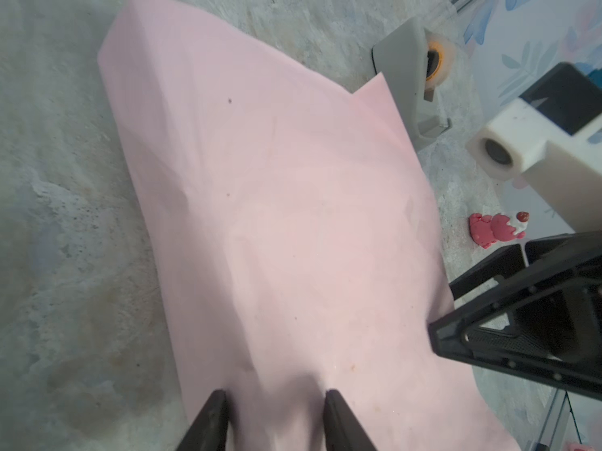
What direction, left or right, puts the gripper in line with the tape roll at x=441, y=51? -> right
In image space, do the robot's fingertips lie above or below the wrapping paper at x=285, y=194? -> below
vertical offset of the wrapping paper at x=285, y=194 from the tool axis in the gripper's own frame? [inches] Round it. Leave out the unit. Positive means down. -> -2
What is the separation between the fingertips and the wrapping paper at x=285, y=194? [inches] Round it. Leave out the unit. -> 3
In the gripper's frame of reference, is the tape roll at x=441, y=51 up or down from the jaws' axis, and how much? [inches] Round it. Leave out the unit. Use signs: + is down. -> -5
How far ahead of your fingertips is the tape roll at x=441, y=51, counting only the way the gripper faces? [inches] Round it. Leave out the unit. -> 10
